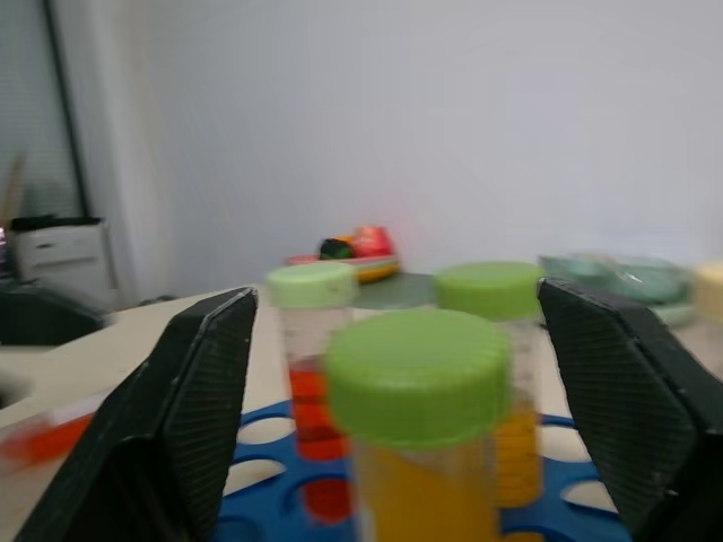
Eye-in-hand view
| the loose red tube @ (41,435) depth from viewpoint | 255 mm |
| camera range to the green-capped yellow tube @ (419,452) | 74 mm |
| the surface at (588,325) depth | 79 mm |
| the surface at (354,102) or the surface at (407,420) in front | the surface at (407,420) |
